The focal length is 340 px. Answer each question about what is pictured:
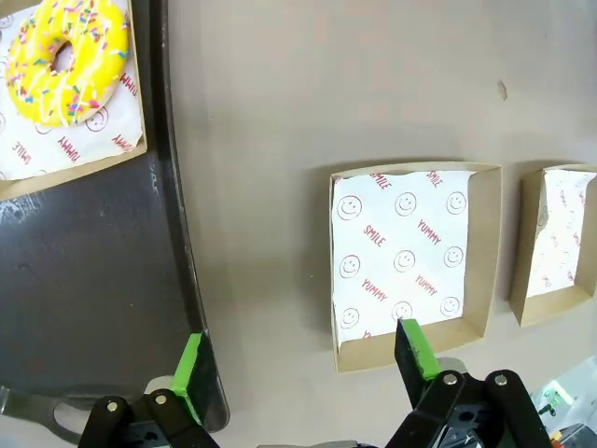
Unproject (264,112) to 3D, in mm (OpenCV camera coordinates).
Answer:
(-22, -76, 212)

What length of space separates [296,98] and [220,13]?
81mm

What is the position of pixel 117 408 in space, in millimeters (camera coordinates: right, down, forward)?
(-53, 52, 79)

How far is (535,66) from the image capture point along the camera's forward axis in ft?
0.748

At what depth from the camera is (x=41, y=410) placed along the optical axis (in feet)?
0.741

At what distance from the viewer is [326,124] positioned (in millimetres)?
219

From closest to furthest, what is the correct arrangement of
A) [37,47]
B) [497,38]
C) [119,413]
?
1. [119,413]
2. [37,47]
3. [497,38]

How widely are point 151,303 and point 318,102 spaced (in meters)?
0.185

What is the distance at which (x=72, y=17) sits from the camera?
14.1cm

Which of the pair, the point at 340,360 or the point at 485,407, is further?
the point at 340,360

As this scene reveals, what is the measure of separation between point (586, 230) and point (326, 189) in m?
0.304

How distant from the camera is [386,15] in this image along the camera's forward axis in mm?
206

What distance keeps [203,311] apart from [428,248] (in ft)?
0.580

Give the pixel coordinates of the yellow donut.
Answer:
(66, 57)

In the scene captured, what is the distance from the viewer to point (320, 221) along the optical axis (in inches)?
9.21

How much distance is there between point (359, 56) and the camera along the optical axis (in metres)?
0.211

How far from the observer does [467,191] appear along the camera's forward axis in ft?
0.808

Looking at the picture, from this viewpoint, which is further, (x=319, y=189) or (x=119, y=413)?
(x=319, y=189)
